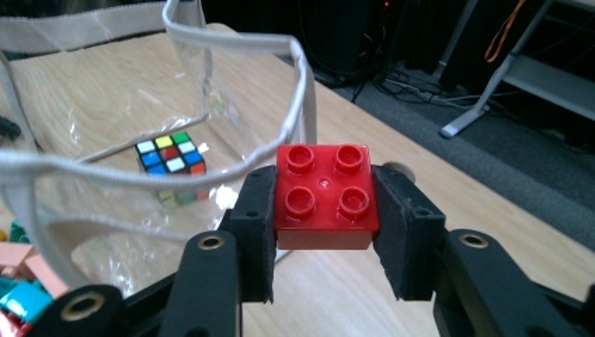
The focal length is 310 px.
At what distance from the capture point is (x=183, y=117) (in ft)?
1.466

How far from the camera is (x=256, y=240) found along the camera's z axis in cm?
7.0

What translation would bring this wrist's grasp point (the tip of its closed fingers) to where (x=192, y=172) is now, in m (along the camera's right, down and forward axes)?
(-0.115, -0.003, 0.199)

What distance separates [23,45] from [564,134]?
7.351ft

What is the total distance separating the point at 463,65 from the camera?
1.817 m

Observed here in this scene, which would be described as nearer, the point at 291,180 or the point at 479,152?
the point at 291,180

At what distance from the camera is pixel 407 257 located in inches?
2.85

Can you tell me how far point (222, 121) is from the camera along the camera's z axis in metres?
0.450

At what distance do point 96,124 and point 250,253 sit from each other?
0.440 m

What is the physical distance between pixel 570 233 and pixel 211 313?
1651 millimetres

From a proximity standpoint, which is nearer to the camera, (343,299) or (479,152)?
(343,299)

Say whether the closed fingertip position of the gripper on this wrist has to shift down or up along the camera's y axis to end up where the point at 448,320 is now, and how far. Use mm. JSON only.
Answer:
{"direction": "down", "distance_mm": 26}

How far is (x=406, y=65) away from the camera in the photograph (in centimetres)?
211.5

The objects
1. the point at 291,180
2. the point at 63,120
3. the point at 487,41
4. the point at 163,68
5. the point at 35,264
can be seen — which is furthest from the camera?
the point at 487,41

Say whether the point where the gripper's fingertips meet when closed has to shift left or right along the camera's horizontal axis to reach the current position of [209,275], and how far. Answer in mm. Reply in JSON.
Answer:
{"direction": "left", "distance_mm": 25}

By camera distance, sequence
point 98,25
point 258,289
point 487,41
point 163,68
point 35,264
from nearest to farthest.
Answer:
point 258,289
point 35,264
point 98,25
point 163,68
point 487,41

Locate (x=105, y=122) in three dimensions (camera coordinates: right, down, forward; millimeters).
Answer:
(-264, -63, 419)

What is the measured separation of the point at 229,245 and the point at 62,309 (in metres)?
0.030

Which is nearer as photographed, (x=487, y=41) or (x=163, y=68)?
(x=163, y=68)

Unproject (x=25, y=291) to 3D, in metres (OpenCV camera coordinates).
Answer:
(-0.206, 0.093, 0.230)

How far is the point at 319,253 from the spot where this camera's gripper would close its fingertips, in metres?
0.224

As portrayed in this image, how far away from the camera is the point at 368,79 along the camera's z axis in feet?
6.144

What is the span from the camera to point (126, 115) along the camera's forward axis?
1.422ft

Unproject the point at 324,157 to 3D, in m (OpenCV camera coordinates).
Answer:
(0.010, -0.004, 0.107)

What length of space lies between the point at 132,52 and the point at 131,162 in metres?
0.297

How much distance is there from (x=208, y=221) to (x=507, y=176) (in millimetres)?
1559

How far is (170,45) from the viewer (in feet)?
1.961
